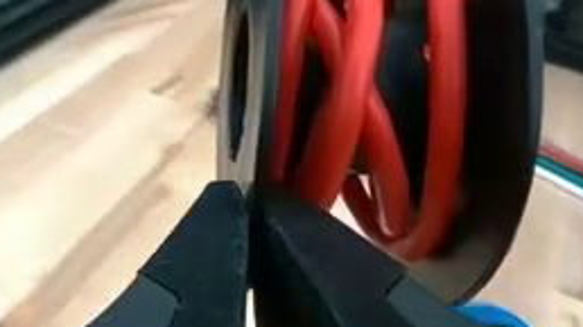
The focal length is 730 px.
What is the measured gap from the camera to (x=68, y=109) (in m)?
0.46

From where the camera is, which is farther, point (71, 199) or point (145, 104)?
point (145, 104)

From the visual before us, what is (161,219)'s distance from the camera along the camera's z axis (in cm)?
39.5

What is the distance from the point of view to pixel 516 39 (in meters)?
0.11

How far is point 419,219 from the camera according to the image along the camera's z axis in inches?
4.64

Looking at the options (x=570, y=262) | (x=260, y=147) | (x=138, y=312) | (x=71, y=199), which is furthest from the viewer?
(x=570, y=262)

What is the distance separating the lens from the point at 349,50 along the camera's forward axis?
105mm

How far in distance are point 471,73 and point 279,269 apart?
49mm

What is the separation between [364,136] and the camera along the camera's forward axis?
4.34 inches

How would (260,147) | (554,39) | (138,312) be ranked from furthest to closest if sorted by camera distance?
(554,39) → (260,147) → (138,312)

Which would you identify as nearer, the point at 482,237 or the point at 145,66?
the point at 482,237

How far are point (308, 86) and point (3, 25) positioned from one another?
0.45m

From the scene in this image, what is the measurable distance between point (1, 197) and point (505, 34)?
1.081 ft

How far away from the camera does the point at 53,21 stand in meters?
0.53

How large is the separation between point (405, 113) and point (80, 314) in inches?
10.00

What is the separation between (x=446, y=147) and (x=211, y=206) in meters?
0.04

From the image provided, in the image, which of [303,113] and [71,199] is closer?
[303,113]

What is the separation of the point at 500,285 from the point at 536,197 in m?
0.10

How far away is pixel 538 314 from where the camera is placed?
408mm

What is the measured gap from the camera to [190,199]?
415mm

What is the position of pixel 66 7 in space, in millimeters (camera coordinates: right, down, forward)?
(-177, -122, 549)

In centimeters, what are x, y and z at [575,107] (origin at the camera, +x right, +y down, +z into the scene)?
(21.6, -4.6, 61.3)

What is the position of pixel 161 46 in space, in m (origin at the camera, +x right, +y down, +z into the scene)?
(-0.102, -0.092, 0.558)
